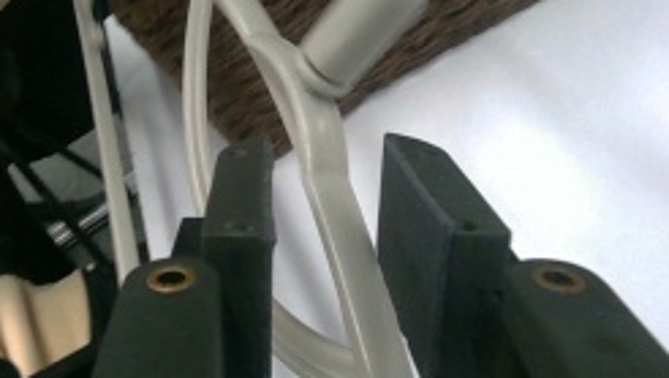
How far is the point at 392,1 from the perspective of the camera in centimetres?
13.6

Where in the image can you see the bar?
(338, 202)

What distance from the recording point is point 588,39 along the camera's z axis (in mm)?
294

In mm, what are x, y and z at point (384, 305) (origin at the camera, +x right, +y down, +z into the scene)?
(8, 20, 104)

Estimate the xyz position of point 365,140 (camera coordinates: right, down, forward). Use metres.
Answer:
(0.016, -0.026, 0.319)

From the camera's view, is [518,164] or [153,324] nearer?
[153,324]

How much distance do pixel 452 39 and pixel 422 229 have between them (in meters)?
0.252

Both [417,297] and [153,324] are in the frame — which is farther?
[417,297]

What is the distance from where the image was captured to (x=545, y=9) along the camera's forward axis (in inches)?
12.38

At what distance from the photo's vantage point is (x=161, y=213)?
1.178ft

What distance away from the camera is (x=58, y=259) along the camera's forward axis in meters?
0.510

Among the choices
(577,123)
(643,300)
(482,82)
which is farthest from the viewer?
(482,82)

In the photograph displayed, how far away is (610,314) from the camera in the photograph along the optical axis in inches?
2.76

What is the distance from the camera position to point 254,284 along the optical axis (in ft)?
0.254

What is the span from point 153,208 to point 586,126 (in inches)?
9.68

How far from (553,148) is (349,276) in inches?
7.52

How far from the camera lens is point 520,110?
11.36 inches

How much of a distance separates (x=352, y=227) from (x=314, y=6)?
191 millimetres
